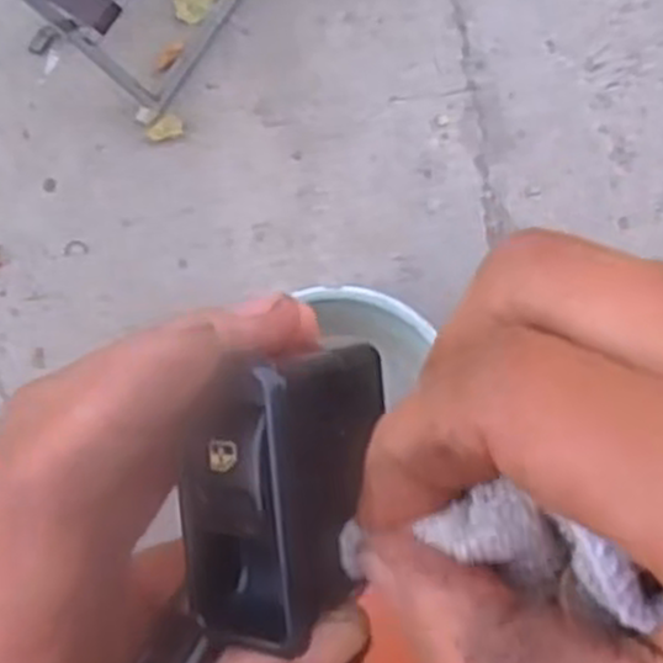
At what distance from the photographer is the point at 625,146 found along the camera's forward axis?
159.3 cm

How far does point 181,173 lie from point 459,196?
0.451 metres

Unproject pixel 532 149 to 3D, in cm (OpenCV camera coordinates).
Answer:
(32.5, -29.5, 161.2)

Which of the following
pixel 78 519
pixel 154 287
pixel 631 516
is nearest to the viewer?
pixel 631 516

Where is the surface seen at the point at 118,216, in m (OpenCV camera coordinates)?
(-0.347, -0.188, 1.578)

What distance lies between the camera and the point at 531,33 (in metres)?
1.585

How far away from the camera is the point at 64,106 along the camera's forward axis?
5.195 feet

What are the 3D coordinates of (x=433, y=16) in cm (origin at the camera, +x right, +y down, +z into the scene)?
(16.3, -50.6, 157.7)

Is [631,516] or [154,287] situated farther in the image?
[154,287]

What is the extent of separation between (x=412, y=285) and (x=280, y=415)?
1356mm

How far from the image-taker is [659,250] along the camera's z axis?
1639 millimetres

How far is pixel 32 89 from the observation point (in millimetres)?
1576

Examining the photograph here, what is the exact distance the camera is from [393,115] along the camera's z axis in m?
1.569

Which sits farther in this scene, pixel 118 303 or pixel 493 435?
pixel 118 303

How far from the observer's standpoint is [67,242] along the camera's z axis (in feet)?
5.183

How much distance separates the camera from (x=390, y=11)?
1.569 metres

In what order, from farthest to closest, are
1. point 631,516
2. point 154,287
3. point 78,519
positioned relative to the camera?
point 154,287 → point 78,519 → point 631,516

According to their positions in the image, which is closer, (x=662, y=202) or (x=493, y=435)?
(x=493, y=435)

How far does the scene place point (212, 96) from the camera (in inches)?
61.79

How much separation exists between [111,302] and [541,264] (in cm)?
144.7

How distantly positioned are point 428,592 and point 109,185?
149.7 cm

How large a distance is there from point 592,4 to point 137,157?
769mm

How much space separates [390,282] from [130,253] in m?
0.422
